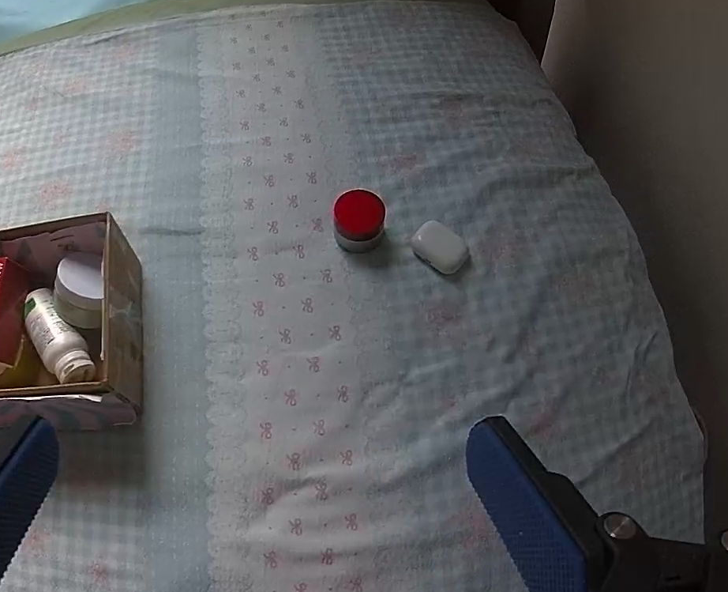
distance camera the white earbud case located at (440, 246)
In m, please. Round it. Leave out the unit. 0.50
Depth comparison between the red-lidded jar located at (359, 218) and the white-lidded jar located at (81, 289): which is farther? red-lidded jar
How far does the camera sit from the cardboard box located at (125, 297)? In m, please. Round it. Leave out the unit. 0.41
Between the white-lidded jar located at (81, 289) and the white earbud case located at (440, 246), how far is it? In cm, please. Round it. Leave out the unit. 36
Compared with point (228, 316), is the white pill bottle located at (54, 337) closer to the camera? Yes
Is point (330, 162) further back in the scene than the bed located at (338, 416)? Yes
